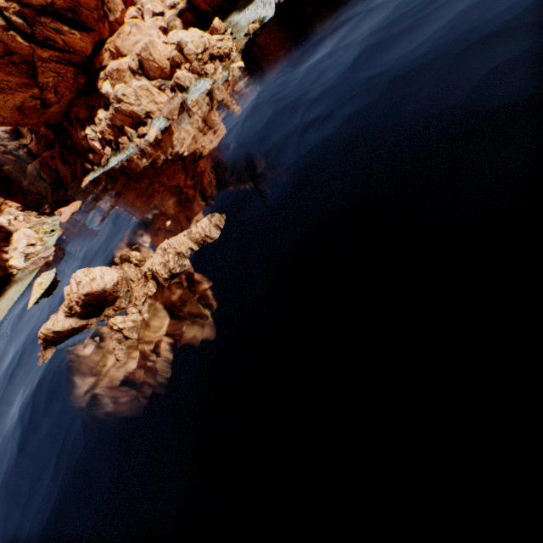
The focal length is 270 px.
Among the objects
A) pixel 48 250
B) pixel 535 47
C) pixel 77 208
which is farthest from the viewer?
pixel 77 208

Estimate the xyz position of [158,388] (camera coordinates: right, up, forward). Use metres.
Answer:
(-4.82, -4.97, 11.56)

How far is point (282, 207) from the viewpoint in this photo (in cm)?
1341

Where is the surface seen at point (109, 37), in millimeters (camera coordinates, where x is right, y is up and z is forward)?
(-27603, 39711, 46125)

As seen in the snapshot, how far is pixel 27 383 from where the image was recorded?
1927 cm

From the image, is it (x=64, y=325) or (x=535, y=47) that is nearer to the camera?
(x=535, y=47)

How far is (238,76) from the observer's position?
104ft

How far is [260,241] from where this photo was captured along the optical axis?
12.9 metres

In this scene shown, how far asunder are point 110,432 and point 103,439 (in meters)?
0.43

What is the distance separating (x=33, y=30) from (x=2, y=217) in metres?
28.2

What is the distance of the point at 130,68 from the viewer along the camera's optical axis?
41.1m

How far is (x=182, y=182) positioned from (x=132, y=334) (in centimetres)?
1408

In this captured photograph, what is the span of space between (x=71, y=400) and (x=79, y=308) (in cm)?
564

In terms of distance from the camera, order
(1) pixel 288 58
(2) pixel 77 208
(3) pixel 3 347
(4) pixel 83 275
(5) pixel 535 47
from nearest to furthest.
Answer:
(5) pixel 535 47, (4) pixel 83 275, (1) pixel 288 58, (3) pixel 3 347, (2) pixel 77 208

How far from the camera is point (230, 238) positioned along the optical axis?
14.6 m

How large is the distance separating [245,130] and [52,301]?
24.1m

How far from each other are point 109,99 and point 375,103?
5227 cm

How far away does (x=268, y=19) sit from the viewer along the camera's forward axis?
39.4 metres

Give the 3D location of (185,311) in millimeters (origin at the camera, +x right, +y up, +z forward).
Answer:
(-4240, -1984, 13367)

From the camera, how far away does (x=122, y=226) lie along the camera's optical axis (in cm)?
2625

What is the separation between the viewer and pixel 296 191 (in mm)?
13461

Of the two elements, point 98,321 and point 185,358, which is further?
point 98,321

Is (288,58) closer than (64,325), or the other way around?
(64,325)
